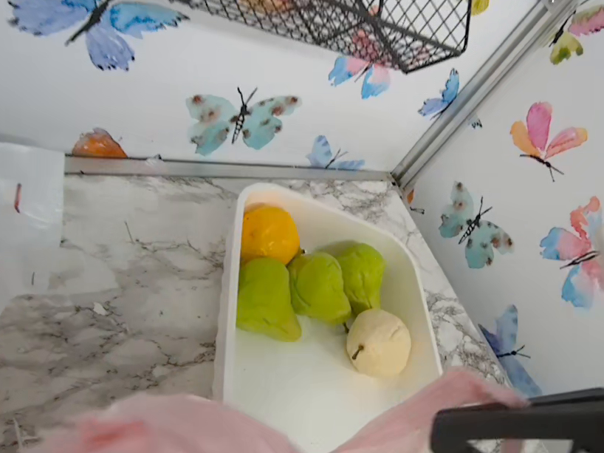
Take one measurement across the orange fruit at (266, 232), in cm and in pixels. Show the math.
Real size: about 6.1 cm
Opposite edges: (242, 230), (299, 236)
Apparent size = sqrt((299 - 242)^2 + (236 - 230)^2) = 57 px
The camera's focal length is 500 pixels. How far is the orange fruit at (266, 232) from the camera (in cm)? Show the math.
Distance from the camera = focal length * real size / apparent size = 500 * 6.1 / 57 = 53.5 cm
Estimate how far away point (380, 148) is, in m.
0.837
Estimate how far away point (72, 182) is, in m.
0.491
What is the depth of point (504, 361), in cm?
82.5
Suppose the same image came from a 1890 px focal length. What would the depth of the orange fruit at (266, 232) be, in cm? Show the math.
Distance from the camera = focal length * real size / apparent size = 1890 * 6.1 / 57 = 202.3 cm
